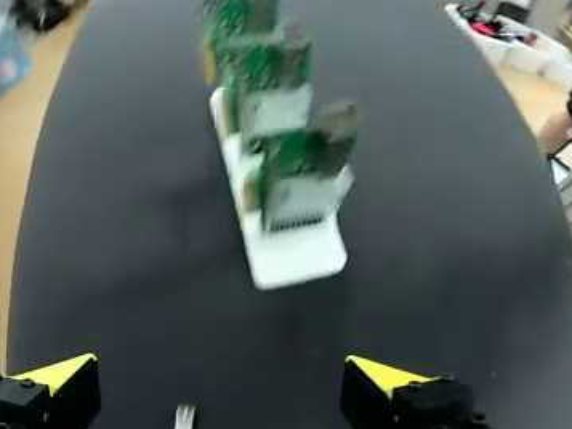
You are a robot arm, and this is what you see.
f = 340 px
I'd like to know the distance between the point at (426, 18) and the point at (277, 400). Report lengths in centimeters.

62.2 cm

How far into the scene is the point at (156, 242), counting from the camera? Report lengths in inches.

11.3 in

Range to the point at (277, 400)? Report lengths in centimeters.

24.0 cm

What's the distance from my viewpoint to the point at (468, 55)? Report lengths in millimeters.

461 mm

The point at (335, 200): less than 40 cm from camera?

yes

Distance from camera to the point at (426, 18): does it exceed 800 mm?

no

